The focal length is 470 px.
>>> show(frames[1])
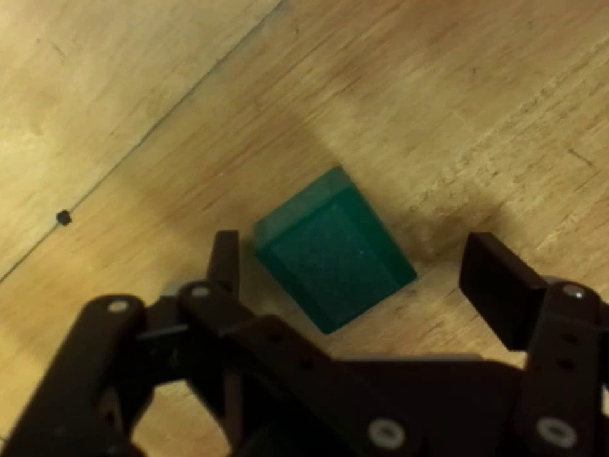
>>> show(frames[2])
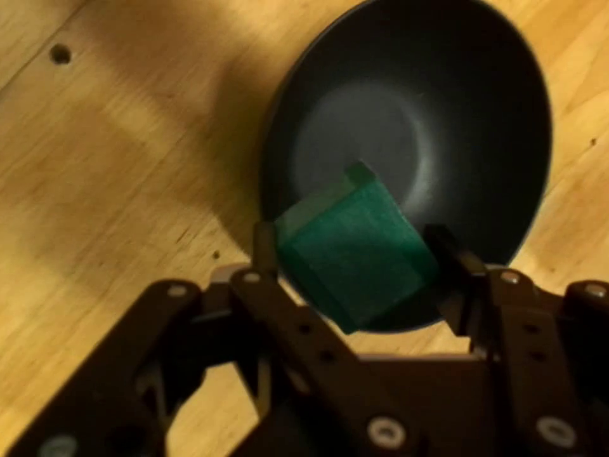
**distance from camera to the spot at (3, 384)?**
About 24 centimeters

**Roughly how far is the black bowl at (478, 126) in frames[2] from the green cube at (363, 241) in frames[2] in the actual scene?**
About 14 centimeters

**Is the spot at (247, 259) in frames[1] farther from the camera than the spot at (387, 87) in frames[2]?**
No

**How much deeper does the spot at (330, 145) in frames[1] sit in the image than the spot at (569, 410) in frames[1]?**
About 8 centimeters

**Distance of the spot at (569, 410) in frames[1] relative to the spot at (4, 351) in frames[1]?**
About 19 centimeters

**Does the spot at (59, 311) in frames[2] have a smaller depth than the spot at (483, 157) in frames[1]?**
No

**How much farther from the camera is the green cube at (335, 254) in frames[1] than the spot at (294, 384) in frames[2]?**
7 centimeters

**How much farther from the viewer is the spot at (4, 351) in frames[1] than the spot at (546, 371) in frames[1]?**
About 9 centimeters

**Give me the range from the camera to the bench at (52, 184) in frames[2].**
About 23 centimeters

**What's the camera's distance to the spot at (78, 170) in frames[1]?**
About 16 centimeters

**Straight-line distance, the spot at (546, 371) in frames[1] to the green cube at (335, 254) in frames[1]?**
About 7 centimeters

